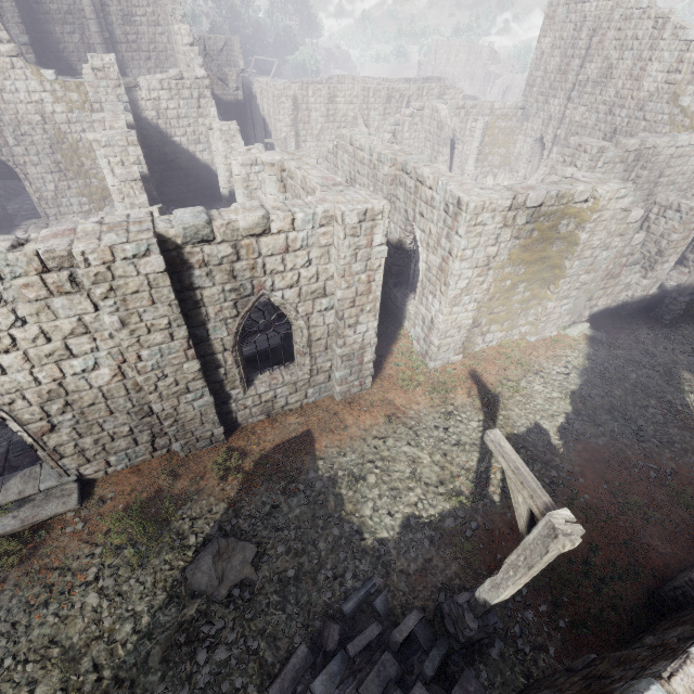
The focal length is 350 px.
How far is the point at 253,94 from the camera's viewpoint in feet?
101

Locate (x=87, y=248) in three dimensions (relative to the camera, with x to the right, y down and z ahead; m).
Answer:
(-4.42, -1.67, 5.91)

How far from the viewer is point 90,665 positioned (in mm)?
6555

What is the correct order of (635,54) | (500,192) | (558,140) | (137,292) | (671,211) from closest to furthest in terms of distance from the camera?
(137,292) → (500,192) → (671,211) → (635,54) → (558,140)

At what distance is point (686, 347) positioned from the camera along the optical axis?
13953mm

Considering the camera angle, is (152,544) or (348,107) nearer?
(152,544)

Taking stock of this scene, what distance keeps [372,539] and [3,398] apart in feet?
28.0

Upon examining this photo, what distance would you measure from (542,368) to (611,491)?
481 cm

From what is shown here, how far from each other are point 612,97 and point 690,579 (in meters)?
29.2

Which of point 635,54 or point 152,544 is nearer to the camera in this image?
point 152,544

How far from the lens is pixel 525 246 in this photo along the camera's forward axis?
11.0 metres

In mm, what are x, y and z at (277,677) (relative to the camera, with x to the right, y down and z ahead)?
(-1277, 6029, 6336)

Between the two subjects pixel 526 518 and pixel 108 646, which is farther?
pixel 108 646

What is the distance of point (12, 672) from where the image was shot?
6469 millimetres

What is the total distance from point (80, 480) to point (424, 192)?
13.2m

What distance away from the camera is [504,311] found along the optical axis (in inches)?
502

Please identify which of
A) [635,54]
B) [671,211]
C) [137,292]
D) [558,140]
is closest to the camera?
[137,292]

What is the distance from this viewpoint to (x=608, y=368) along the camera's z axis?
12961 mm

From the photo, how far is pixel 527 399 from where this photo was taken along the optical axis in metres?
11.7

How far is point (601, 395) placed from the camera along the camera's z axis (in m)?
11.9

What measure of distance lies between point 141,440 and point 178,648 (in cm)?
486

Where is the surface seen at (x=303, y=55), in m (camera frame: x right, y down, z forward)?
(-10.09, -66.92, 79.75)

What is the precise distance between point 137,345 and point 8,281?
7.36 feet
